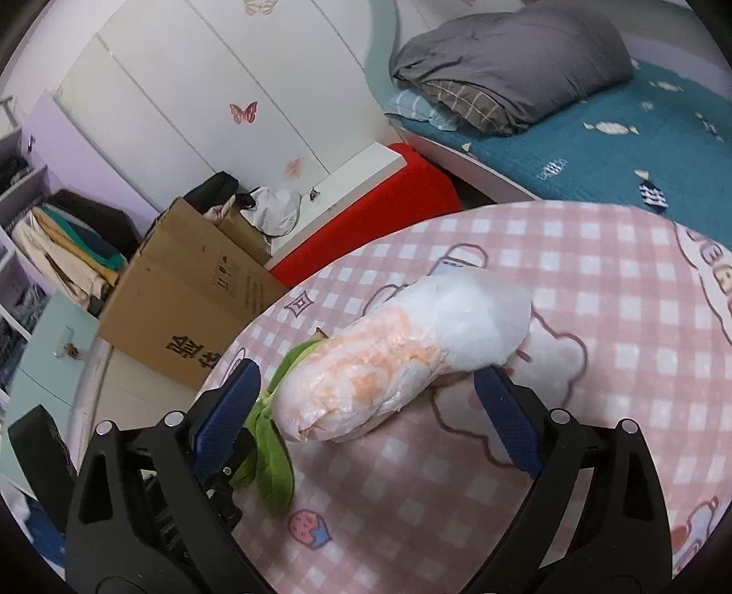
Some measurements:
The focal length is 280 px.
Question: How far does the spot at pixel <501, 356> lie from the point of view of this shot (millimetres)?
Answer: The range from the camera to the spot at pixel <501, 356> is 106 mm.

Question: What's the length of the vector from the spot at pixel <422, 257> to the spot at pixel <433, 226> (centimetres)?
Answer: The spot at pixel <422, 257> and the spot at pixel <433, 226> sit about 2.7 cm from each other.

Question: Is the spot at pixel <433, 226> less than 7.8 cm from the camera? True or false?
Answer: False

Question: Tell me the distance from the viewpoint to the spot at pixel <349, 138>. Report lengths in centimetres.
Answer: Along the camera's viewing axis, the spot at pixel <349, 138> is 116.1 cm out.

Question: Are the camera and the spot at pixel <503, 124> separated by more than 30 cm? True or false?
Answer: True

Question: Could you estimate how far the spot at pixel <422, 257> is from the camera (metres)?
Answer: The depth of the spot at pixel <422, 257> is 0.183 m.

